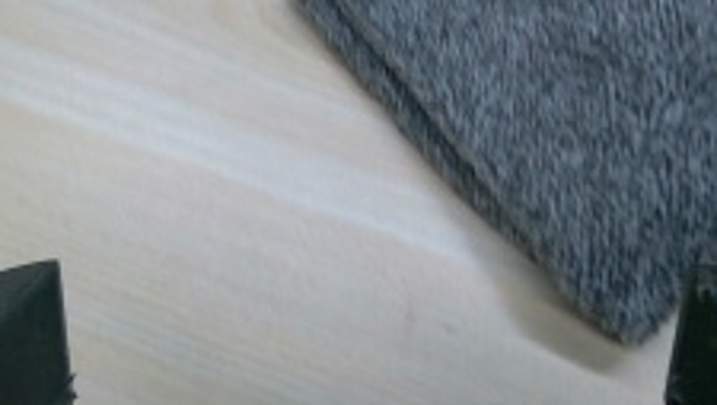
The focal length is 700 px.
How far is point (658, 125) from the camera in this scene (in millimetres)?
168

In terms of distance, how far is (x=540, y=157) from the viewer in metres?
0.170

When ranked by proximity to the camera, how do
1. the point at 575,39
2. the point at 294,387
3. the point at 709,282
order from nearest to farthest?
the point at 709,282, the point at 294,387, the point at 575,39

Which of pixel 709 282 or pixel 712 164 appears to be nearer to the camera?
pixel 709 282

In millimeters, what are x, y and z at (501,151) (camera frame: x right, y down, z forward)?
(34, -12, 172)

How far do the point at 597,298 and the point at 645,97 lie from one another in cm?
5.0

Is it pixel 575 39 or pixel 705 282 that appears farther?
pixel 575 39

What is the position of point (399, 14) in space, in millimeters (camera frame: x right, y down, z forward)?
(11, -51, 195)

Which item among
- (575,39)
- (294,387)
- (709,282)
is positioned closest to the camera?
(709,282)

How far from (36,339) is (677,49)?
15.8 cm

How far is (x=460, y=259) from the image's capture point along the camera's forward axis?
0.177 m

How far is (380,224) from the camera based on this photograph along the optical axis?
181 mm

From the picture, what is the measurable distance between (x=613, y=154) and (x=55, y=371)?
13.2 cm

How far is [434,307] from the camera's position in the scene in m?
0.170

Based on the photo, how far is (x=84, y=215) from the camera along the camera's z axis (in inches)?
6.97

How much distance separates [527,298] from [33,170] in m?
0.134

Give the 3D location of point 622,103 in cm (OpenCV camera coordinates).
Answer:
(6.3, -2.3, 17.2)

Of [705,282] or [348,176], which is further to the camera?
[348,176]

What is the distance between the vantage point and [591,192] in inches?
6.43

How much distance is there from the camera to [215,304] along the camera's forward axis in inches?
6.56

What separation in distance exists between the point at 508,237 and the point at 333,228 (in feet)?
0.147

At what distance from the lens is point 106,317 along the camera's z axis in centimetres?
16.3
